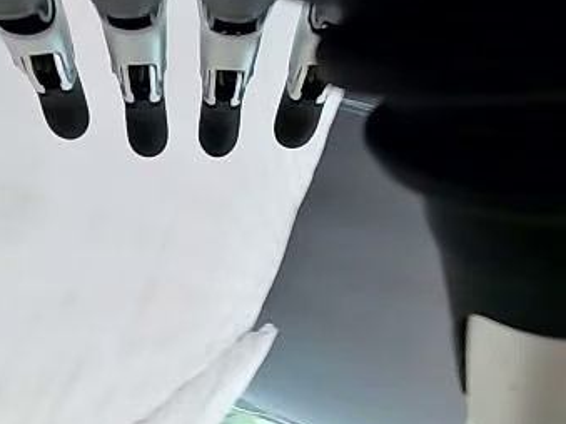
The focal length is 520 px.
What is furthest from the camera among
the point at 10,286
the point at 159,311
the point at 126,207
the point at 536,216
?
the point at 159,311

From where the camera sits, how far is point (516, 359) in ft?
0.25

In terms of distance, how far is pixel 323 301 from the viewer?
1.53 metres

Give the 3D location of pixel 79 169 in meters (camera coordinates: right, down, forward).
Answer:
(-0.115, -0.024, 0.287)

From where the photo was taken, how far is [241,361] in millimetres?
994

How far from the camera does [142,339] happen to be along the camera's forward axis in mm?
494

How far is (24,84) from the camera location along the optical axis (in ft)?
0.74

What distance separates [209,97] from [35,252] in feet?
0.54

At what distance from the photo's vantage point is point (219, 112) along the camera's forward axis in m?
0.17

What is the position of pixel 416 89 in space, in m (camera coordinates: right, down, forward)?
(0.014, -0.013, 0.061)

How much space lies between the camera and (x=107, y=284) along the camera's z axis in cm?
37.4

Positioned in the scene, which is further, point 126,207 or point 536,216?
point 126,207

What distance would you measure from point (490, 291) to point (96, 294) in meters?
0.33

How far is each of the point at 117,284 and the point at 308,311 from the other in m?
1.19

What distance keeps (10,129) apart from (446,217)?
0.700ft

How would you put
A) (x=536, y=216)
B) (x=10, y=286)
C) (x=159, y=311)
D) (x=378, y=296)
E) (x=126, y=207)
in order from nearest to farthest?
(x=536, y=216), (x=10, y=286), (x=126, y=207), (x=159, y=311), (x=378, y=296)

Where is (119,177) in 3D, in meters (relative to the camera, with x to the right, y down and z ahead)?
(-0.109, -0.023, 0.339)

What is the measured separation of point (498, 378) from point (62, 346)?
0.32 meters

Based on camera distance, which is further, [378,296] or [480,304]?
[378,296]

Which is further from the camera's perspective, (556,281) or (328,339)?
(328,339)

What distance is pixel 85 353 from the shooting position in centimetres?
37.6

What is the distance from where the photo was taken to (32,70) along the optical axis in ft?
0.43
